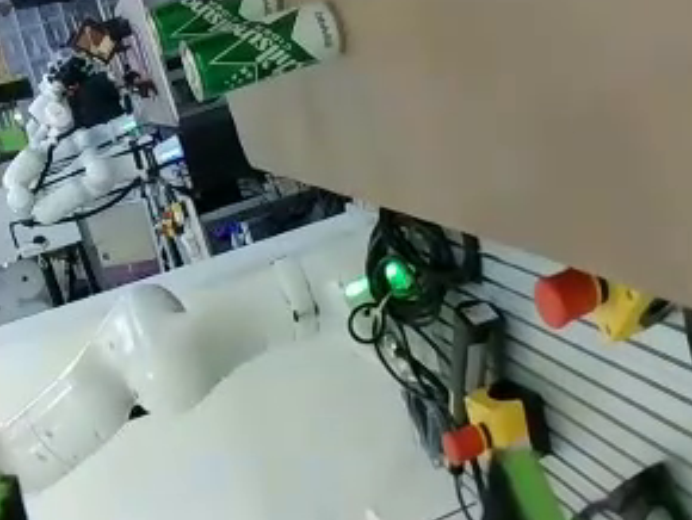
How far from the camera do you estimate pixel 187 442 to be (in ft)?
5.183

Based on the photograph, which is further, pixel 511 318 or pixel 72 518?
pixel 72 518

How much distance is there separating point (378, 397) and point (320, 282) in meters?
0.628

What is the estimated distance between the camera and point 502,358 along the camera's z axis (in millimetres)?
904

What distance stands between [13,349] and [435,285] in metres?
0.871

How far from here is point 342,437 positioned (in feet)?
5.422

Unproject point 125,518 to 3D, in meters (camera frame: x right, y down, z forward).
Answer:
(-0.406, 0.500, 1.572)

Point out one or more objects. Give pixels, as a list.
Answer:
- cans (249, 34)

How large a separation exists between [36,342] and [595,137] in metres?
1.230

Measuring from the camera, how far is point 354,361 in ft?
5.351

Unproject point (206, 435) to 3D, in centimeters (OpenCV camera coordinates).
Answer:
(-25.3, 32.9, 158.6)

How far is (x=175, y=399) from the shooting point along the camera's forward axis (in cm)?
99.6

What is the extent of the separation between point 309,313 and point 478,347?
0.260 m

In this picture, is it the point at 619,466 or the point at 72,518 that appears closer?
the point at 619,466

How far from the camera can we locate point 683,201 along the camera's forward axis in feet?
1.319

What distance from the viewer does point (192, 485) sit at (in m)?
1.592

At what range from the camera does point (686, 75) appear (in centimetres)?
36.7
